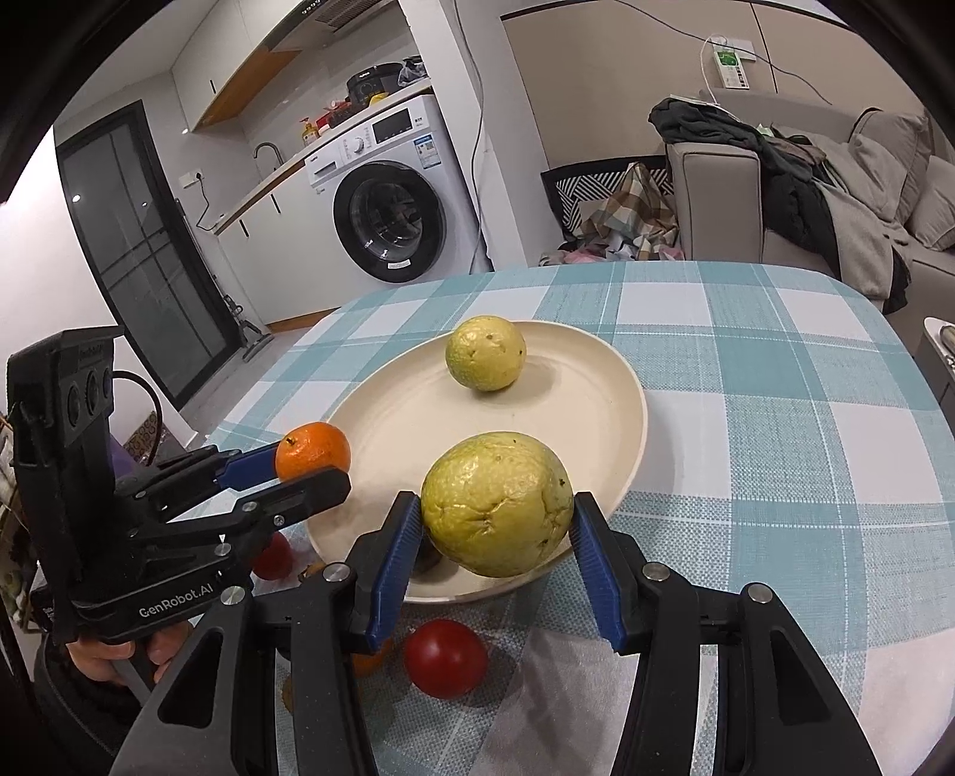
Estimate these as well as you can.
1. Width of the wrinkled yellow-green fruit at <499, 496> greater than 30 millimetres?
yes
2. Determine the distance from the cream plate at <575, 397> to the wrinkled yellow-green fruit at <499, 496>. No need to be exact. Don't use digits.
one hundred twenty-seven millimetres
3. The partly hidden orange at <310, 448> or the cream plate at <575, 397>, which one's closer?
the partly hidden orange
